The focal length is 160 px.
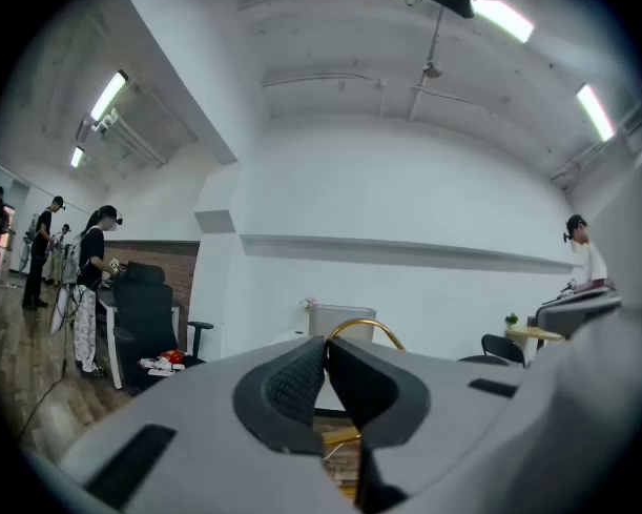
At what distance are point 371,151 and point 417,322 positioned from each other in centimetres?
155.2

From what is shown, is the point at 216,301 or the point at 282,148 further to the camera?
the point at 282,148

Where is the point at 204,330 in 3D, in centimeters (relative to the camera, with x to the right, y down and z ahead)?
(-95.1, 60.2, 106.1)

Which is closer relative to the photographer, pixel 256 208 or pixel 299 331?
pixel 299 331

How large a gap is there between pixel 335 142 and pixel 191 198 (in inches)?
68.96

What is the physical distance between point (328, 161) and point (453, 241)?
4.149 feet

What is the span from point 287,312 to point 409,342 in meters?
0.994

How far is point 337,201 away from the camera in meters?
1.205

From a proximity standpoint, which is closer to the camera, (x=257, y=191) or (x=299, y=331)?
(x=299, y=331)

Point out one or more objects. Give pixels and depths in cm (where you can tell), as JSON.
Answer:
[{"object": "gold hook", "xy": [366, 322]}, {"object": "grey bin", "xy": [340, 317], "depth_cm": 75.2}]

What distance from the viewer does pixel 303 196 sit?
1.252 metres

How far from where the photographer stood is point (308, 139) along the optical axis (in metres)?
1.420

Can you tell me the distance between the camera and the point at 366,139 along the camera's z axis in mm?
1345

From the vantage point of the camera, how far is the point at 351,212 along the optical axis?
3.837 ft

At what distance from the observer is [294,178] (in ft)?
4.292

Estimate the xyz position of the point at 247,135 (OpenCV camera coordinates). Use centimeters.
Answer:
(-73.9, -121.7, 126.8)

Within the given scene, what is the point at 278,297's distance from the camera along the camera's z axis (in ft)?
4.102

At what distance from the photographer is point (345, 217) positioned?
116.8cm
